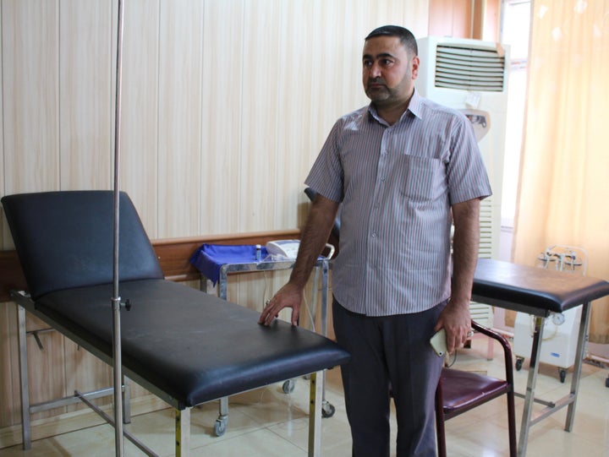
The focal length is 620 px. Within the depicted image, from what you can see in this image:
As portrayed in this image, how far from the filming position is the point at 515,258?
3.88 m

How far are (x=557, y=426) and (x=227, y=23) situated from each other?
240 cm

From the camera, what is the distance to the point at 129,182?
8.69 feet

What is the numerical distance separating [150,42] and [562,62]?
2.39m

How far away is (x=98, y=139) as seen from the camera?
2537 millimetres

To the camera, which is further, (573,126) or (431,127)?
(573,126)

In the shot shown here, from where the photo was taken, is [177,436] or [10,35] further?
[10,35]

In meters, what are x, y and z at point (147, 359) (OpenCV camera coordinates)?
(-0.38, 0.31, 1.48)

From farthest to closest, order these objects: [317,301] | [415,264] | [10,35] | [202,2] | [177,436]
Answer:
[317,301]
[202,2]
[10,35]
[415,264]
[177,436]

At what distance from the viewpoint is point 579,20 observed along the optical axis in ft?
11.5

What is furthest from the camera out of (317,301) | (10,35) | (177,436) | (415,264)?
(317,301)

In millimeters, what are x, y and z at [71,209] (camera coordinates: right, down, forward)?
(-869, -69, 2301)

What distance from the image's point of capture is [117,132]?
1.12 m

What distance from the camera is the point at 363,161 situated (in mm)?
1833

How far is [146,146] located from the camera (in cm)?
268

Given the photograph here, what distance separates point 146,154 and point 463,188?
1.49 metres

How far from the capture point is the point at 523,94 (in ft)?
13.2

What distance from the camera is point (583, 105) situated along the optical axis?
355cm

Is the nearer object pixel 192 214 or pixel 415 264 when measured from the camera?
pixel 415 264

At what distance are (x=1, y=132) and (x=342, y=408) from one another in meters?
1.88

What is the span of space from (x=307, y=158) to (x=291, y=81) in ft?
1.34

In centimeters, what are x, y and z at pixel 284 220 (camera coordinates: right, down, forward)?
(-10, -4, 322)

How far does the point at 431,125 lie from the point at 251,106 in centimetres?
142
